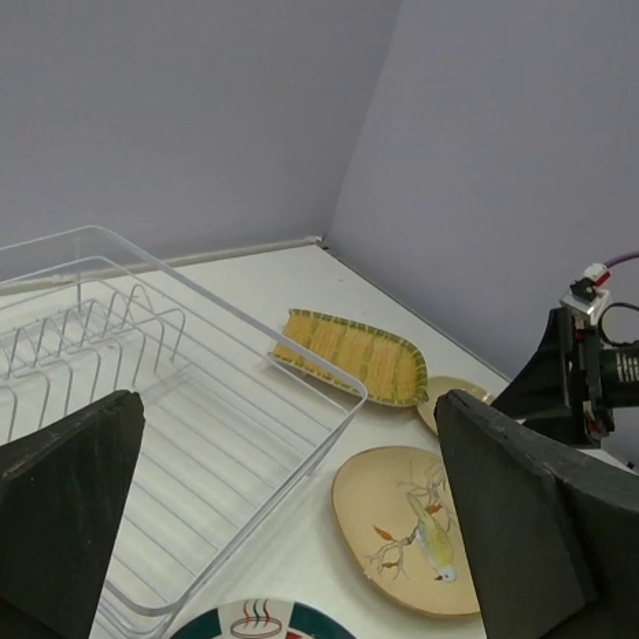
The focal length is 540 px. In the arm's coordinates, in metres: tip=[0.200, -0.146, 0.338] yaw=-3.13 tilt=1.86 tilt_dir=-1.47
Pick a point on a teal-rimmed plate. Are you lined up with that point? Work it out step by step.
Teal-rimmed plate: pixel (252, 627)
Spot straight below the gripper: below the image
Offset right in the image ≈ 0.049 m
Offset up in the image ≈ 0.109 m
Image right, in the arm's axes = (cos(yaw), sin(yaw)) = (cos(-3.13), sin(-3.13)) = (-1.000, -0.012)
Image up, in the arm's axes = (-sin(yaw), cos(yaw)) = (0.012, -1.000)
Move = offset right * image right + offset up * image up = 0.049 * (-1.000, -0.012) + 0.109 * (0.012, -1.000) = (-0.048, -0.110) m
Target = tip + move = (0.200, -0.146) + (-0.048, -0.110) = (0.152, -0.256) m
Length of the move = sqrt((-0.048)^2 + (-0.110)^2) = 0.120 m
Lined up (within 0.02 m)? 0.120 >= 0.02, so no
